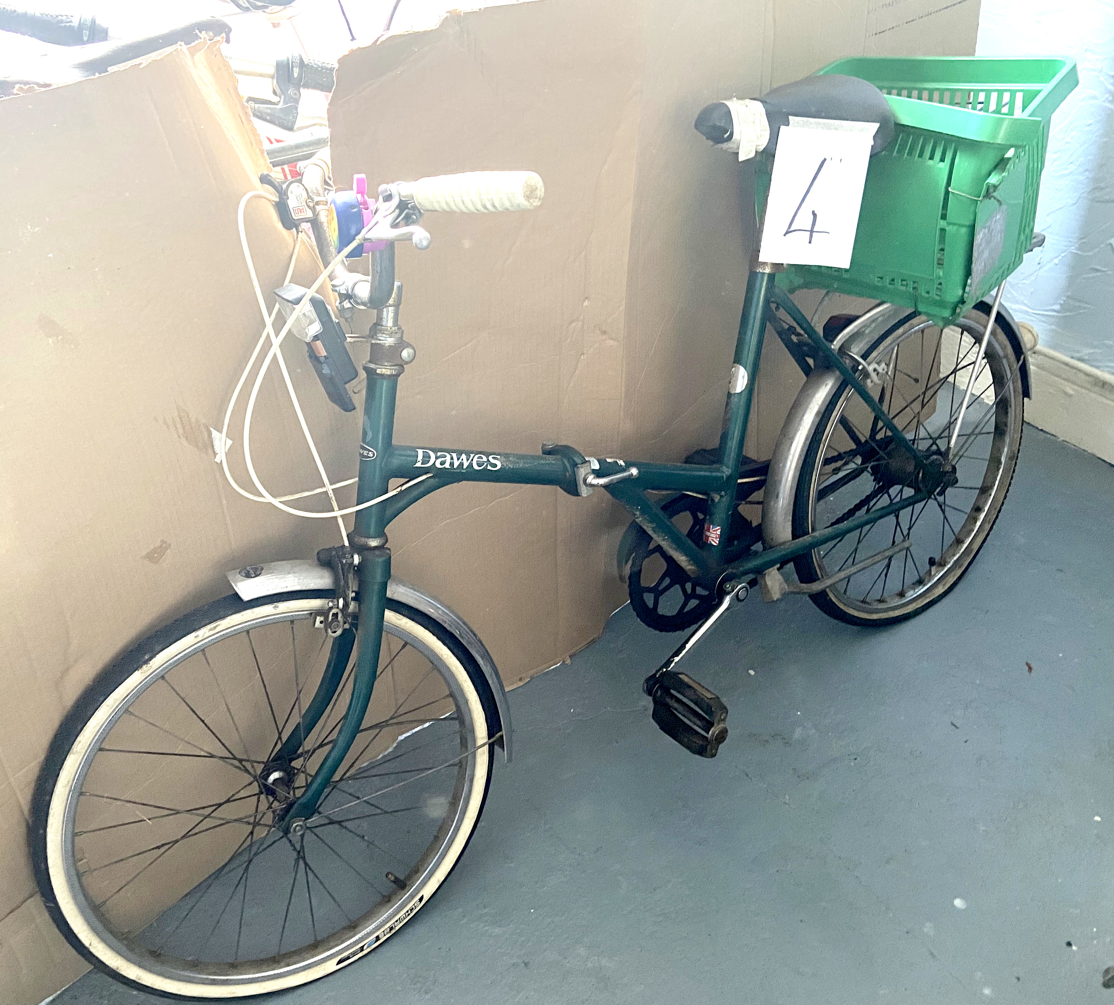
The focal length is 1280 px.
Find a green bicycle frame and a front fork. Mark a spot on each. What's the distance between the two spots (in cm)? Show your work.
Green bicycle frame: pixel (573, 481), depth ≈ 156.6 cm
Front fork: pixel (364, 568), depth ≈ 142.9 cm
Gap in the image plane ≈ 25.4 cm
Depth gap = 156.6 - 142.9 = 13.7 cm
Total distance = sqrt(gap in the image plane^2 + depth gap^2) = sqrt(25.4^2 + 13.7^2) = 28.9 cm
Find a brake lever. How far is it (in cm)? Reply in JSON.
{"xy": [397, 221], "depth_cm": 123.9}
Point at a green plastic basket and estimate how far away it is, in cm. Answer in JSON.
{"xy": [946, 179], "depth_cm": 157.0}
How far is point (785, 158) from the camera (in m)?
1.562
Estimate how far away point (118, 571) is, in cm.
141.7
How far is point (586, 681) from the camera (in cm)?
199.6
